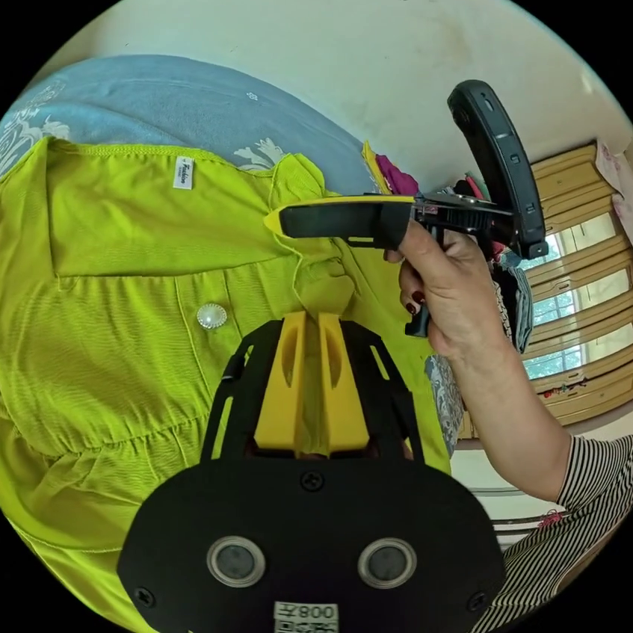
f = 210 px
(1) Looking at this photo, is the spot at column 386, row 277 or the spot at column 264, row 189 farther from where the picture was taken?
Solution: the spot at column 386, row 277
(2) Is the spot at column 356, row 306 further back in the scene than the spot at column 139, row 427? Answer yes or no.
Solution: yes
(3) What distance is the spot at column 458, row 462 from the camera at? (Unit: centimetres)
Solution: 137.6 centimetres
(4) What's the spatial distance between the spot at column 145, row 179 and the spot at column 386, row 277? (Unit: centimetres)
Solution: 31.6 centimetres
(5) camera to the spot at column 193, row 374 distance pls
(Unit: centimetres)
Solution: 12.5 centimetres
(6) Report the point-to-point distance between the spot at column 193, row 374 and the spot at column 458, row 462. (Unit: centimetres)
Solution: 227.6 centimetres
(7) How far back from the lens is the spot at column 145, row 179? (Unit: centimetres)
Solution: 12.0 centimetres
